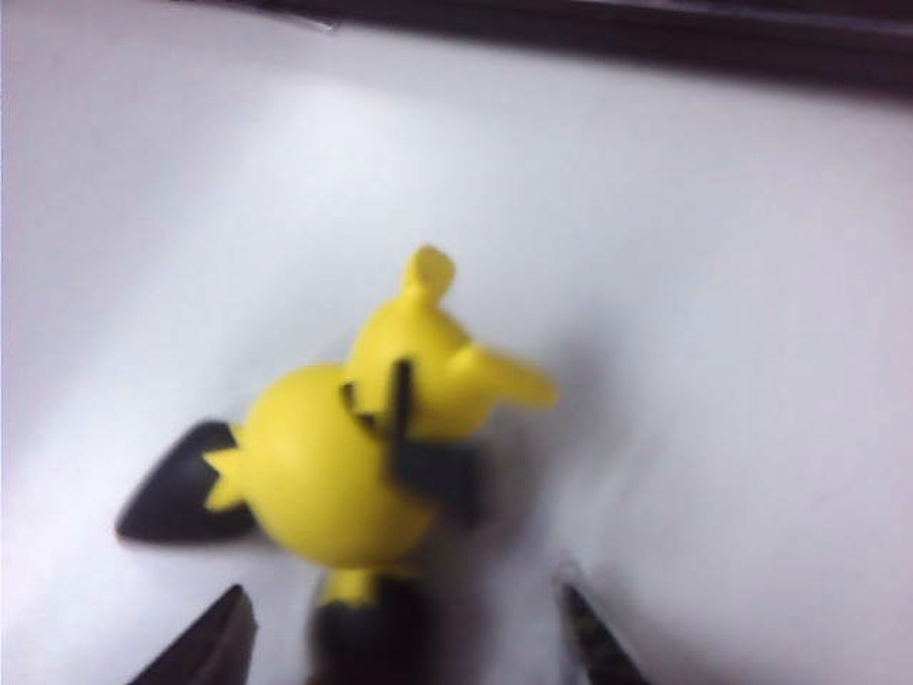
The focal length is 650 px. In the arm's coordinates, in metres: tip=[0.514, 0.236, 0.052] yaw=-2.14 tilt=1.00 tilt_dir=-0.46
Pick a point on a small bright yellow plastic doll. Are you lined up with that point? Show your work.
Small bright yellow plastic doll: at (374, 457)
Going straight down, the gripper lands at: (405, 593)
Offset right in the image ≈ -0.001 m
Offset up in the image ≈ 0.017 m
Image right, in the arm's axes = (cos(yaw), sin(yaw)) = (cos(-2.14), sin(-2.14)) = (-0.539, -0.842)
Image up, in the arm's axes = (-sin(yaw), cos(yaw)) = (0.842, -0.539)
Move = offset right × image right + offset up × image up = -0.001 × (-0.539, -0.842) + 0.017 × (0.842, -0.539) = (0.015, -0.008) m
Target = tip + move = (0.514, 0.236) + (0.015, -0.008) = (0.529, 0.228) m
Length of the move = √(0.015² + (-0.008)²) = 0.017 m
Lined up (within 0.02 m)? 0.017 < 0.02, so yes
